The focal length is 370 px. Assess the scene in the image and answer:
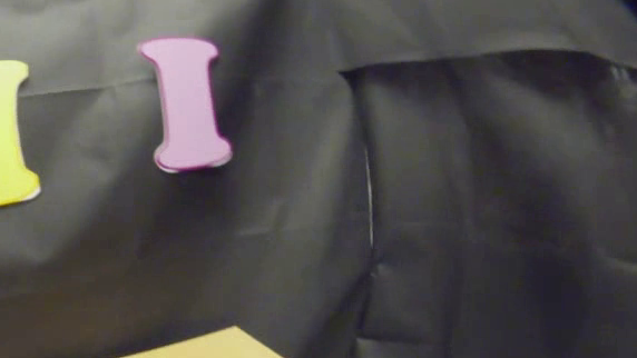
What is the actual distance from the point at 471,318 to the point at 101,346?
86.0 cm

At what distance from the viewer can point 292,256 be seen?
822 millimetres

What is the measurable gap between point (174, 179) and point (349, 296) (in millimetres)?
590

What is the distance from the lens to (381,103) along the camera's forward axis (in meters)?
0.939

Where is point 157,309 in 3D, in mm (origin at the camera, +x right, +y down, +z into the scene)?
(-304, 285, 594)

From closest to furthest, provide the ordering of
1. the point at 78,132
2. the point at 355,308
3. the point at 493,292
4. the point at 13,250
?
the point at 13,250 → the point at 78,132 → the point at 493,292 → the point at 355,308

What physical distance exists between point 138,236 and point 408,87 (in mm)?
759

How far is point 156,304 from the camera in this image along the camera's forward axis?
1.943 ft

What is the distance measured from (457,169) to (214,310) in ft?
2.244

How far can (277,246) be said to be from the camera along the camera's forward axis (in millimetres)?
808

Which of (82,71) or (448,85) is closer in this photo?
(82,71)

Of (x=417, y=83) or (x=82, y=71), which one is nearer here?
(x=82, y=71)

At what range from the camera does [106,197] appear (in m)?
0.534

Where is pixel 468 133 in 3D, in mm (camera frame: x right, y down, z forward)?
(374, -140, 827)

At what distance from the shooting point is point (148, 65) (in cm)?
63.0

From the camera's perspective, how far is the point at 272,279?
79.7 cm

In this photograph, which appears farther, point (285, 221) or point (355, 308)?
point (355, 308)

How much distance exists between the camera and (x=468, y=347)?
79.0 cm

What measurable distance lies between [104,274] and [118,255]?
0.157 feet

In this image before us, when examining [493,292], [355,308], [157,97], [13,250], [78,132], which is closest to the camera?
[13,250]

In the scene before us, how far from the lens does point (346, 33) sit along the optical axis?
3.146 ft

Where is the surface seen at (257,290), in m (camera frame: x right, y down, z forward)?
(-0.133, 0.289, 0.774)

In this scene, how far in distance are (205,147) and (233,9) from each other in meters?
0.412
